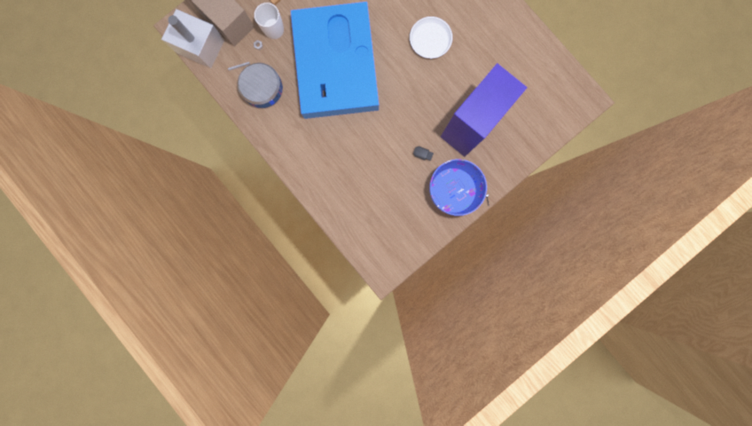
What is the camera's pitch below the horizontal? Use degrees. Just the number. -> 87
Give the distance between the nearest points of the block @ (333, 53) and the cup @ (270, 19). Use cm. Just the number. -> 2.1
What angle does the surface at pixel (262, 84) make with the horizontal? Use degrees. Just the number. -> 0
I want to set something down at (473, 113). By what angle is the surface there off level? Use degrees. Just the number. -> 0
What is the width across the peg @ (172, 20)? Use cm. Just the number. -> 1.7
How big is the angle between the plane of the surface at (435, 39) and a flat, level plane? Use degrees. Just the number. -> 0
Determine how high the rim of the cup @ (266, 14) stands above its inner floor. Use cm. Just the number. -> 5.4
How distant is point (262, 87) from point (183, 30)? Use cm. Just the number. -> 16.8
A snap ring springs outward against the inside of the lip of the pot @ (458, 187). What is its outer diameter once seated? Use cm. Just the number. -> 10.4
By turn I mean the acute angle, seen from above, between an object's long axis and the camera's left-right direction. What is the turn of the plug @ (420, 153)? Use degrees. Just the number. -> 21
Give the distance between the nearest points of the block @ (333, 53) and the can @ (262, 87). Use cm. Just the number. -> 3.7
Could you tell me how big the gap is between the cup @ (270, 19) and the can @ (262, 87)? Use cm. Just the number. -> 6.2
